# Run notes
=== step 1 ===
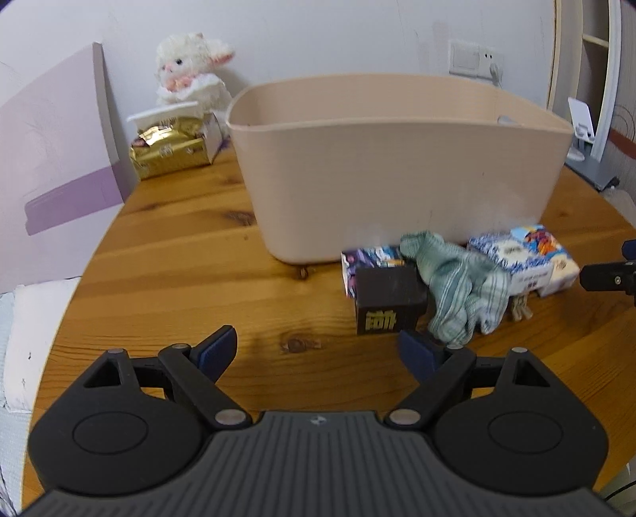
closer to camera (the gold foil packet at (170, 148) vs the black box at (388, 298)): The black box
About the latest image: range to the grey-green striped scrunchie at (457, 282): 16.0 centimeters
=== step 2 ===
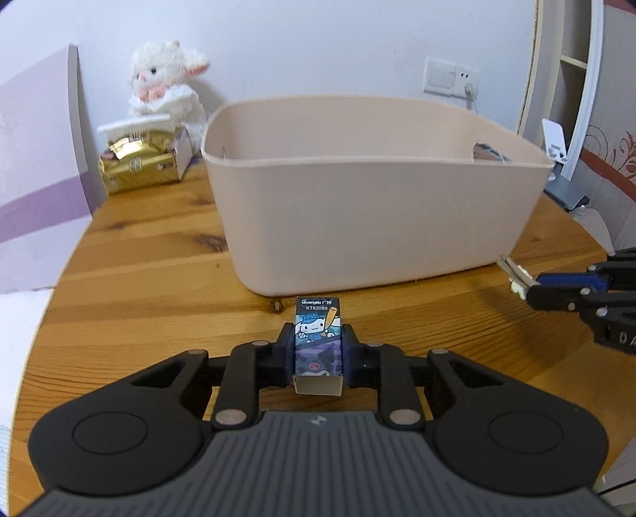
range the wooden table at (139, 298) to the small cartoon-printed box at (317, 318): 18.4 centimeters
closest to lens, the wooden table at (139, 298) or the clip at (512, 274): The clip
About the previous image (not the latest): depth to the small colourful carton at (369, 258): 21.0 centimeters
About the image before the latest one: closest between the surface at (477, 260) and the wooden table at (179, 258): The surface at (477, 260)
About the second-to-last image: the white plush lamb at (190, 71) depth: 41.5 centimeters
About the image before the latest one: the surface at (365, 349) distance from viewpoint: 18.4 centimeters
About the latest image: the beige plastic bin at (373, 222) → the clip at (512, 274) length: 11.1 centimeters
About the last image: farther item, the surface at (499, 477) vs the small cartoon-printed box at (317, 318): The small cartoon-printed box at (317, 318)
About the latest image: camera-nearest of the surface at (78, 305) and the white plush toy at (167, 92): The surface at (78, 305)
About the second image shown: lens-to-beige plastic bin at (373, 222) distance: 18.2 centimeters
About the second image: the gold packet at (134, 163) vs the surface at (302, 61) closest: The gold packet at (134, 163)
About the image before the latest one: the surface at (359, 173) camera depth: 17.2 centimeters
